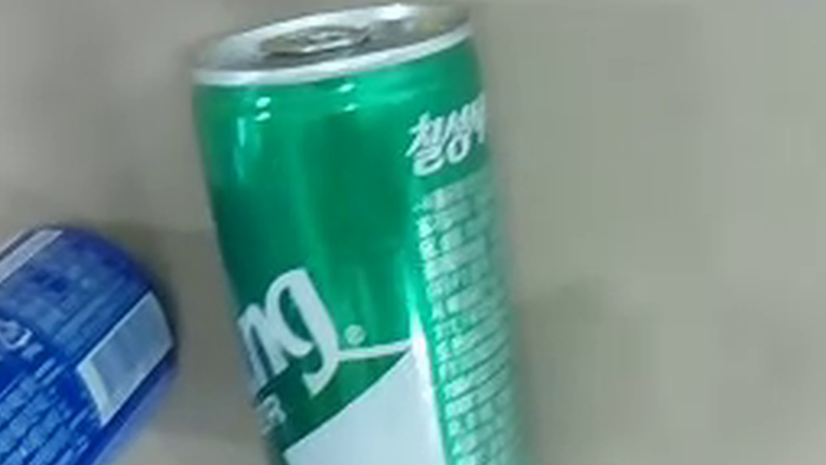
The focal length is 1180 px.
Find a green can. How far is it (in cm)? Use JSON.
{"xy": [339, 118], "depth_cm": 18.8}
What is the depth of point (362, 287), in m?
0.196
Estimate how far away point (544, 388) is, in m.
0.248
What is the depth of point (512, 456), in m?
0.223
